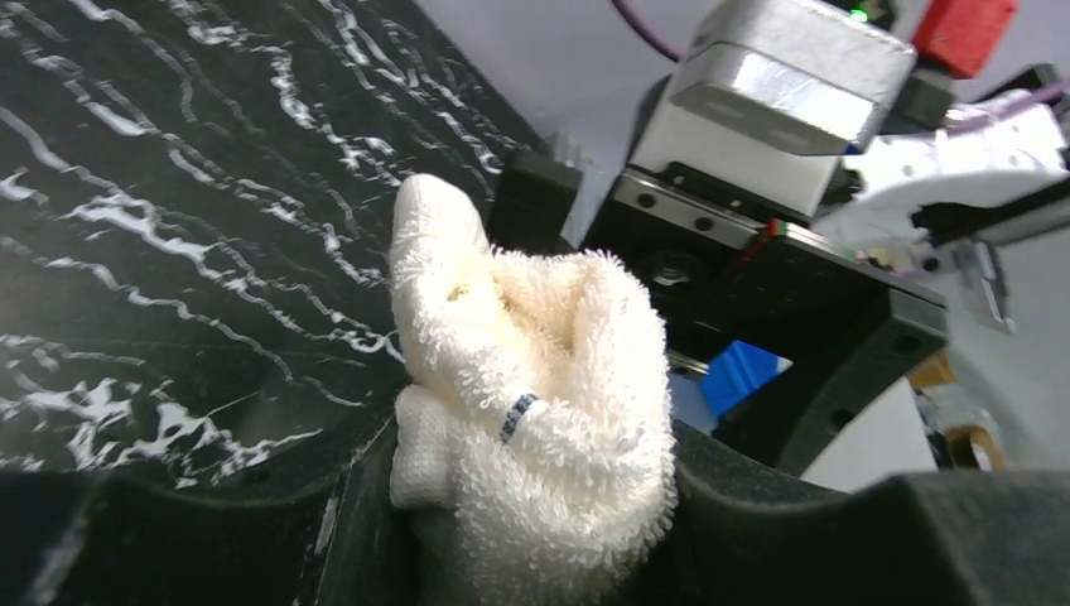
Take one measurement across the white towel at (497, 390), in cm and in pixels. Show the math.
Real span: about 4.6 cm
Edge pixels: (404, 390), (668, 390)
Span in pixels = 668 - 404 = 264 px
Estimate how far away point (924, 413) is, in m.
2.143
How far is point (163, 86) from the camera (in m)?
0.332
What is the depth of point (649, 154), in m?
0.168
